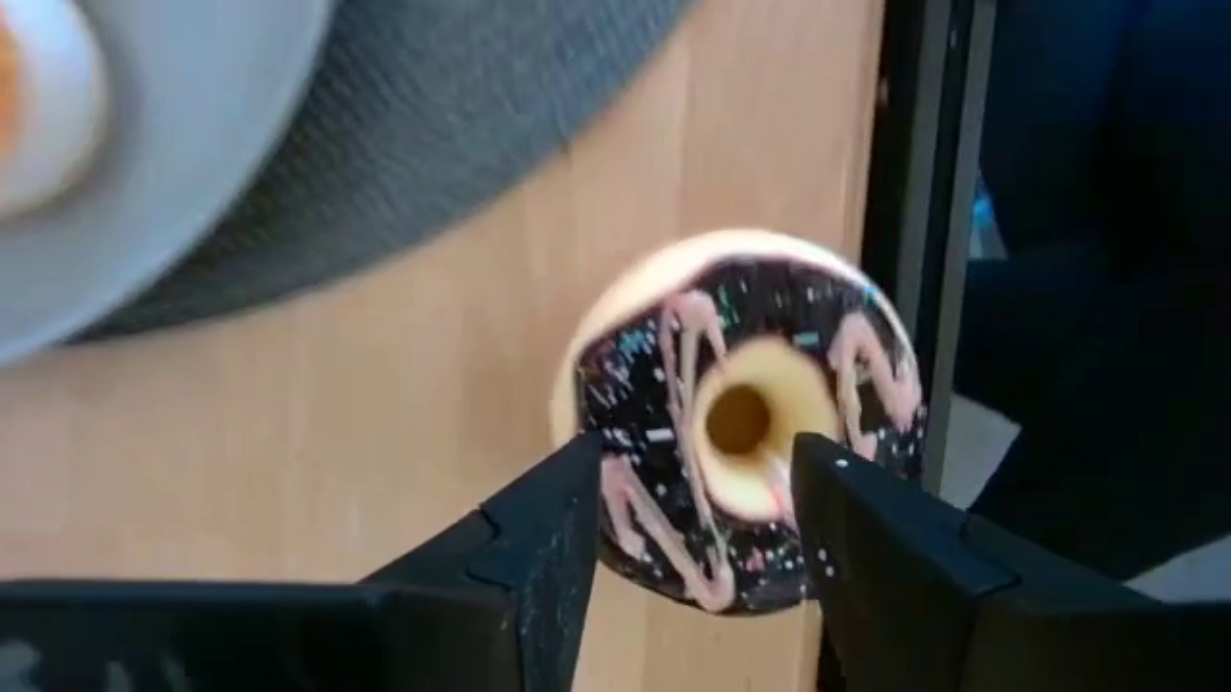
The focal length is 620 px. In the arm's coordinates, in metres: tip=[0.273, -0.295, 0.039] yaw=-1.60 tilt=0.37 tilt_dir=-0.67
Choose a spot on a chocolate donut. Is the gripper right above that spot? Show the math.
Chocolate donut: at (741, 418)
Where the gripper would land: (669, 455)
Error right in the image ≈ 0.019 m
Error up in the image ≈ 0.005 m
Image right, in the arm's axes = (cos(yaw), sin(yaw)) = (cos(-1.60), sin(-1.60)) = (-0.029, -1.000)
Image up, in the arm's axes = (-sin(yaw), cos(yaw)) = (1.000, -0.029)
Move = error right · image right + error up · image up = 0.019 · (-0.029, -1.000) + 0.005 · (1.000, -0.029) = (0.004, -0.019) m
New position = tip + move = (0.273, -0.295) + (0.004, -0.019) = (0.277, -0.314) m
Length of the move = √(0.004² + (-0.019)²) = 0.019 m
Lined up (within 0.02 m)? 0.019 < 0.02, so yes
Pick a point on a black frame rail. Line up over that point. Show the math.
Black frame rail: at (924, 229)
Where the gripper would land: (669, 455)
Error right in the image ≈ 0.072 m
Error up in the image ≈ 0.047 m
Image right, in the arm's axes = (cos(yaw), sin(yaw)) = (cos(-1.60), sin(-1.60)) = (-0.029, -1.000)
Image up, in the arm's axes = (-sin(yaw), cos(yaw)) = (1.000, -0.029)
Move = error right · image right + error up · image up = 0.072 · (-0.029, -1.000) + 0.047 · (1.000, -0.029) = (0.045, -0.073) m
New position = tip + move = (0.273, -0.295) + (0.045, -0.073) = (0.318, -0.368) m
Length of the move = √(0.045² + (-0.073)²) = 0.086 m
Lined up before moving (within 0.02 m)? 0.086 ≥ 0.02, so no
